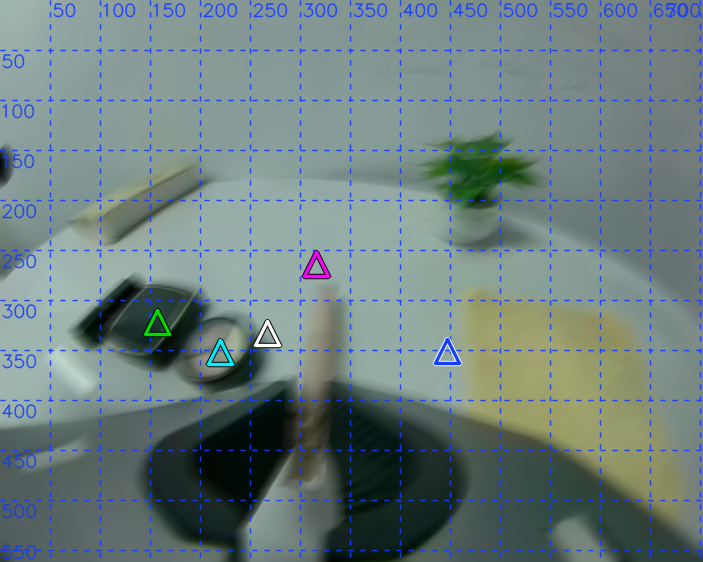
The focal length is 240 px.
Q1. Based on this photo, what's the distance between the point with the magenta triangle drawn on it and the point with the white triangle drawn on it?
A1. roughly 8.1 cm

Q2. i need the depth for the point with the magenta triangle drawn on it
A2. roughly 21.4 cm

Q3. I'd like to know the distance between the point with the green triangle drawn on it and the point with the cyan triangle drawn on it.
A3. roughly 6.1 cm

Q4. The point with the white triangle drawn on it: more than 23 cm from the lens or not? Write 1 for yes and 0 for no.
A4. 0

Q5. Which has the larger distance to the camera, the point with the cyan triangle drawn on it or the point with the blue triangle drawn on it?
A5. the point with the blue triangle drawn on it

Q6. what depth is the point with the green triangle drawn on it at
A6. roughly 13.6 cm

